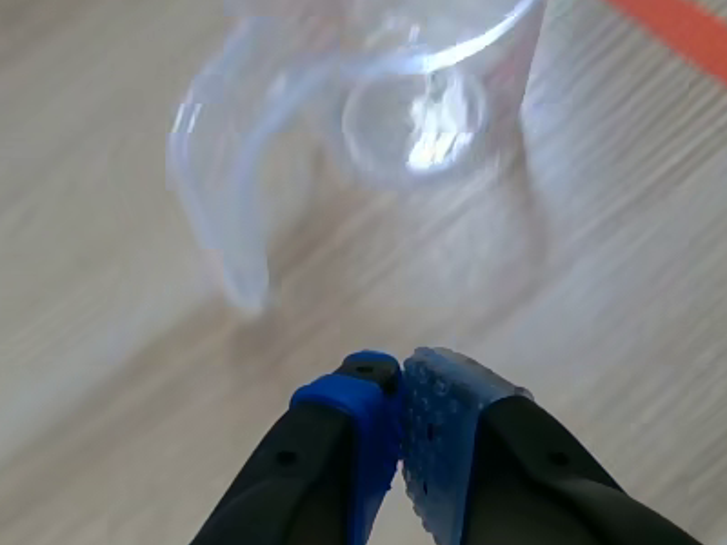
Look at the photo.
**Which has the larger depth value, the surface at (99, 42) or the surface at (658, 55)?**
the surface at (99, 42)

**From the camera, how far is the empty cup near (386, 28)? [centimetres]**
29.2 centimetres

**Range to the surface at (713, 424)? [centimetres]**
21.1 centimetres

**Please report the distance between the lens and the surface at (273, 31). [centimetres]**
30.2 centimetres

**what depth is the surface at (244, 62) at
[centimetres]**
29.8 centimetres

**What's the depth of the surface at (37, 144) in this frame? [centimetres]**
30.0 centimetres

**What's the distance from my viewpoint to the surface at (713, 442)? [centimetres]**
20.9 centimetres

